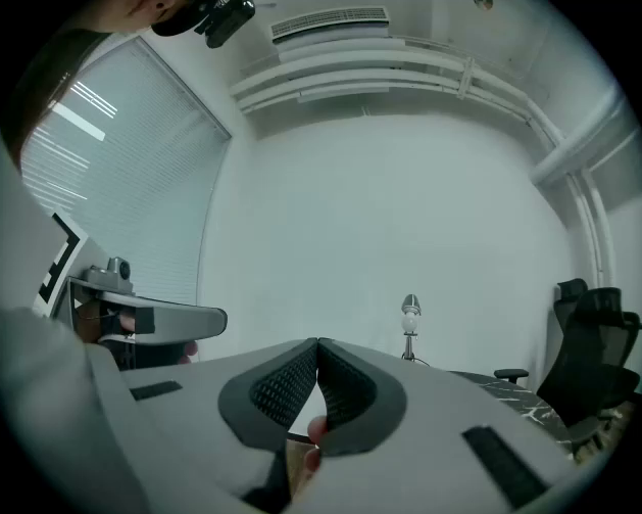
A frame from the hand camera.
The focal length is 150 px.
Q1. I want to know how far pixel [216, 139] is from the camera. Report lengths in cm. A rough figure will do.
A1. Around 81 centimetres.

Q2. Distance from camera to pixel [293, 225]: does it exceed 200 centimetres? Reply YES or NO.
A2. NO.

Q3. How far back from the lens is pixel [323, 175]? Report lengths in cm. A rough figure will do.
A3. Around 106 centimetres.

